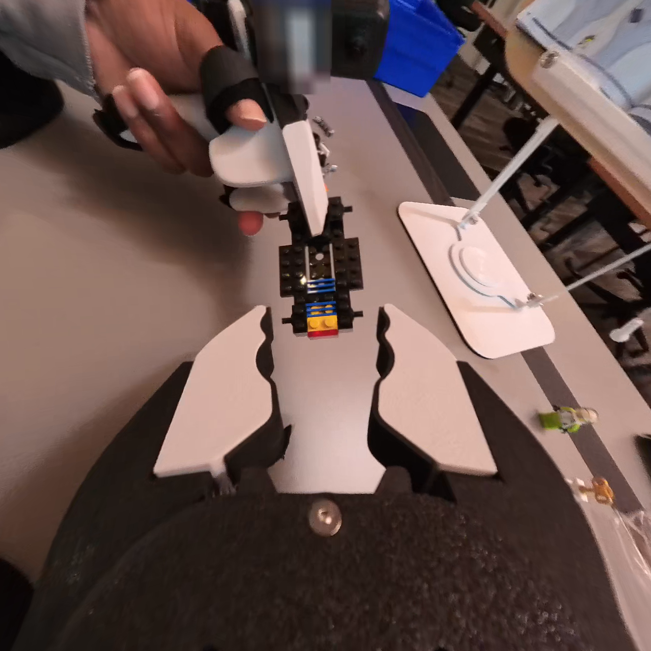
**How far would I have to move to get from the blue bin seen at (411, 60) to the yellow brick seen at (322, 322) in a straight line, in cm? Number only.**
64.9

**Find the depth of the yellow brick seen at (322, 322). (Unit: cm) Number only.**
14.4

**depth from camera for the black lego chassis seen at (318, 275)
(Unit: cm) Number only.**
15.5

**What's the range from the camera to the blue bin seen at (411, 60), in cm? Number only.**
52.0

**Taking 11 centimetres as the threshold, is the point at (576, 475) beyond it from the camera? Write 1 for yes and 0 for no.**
1

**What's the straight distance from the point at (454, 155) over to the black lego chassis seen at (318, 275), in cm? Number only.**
52.0

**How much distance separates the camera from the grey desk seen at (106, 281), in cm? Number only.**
18.7

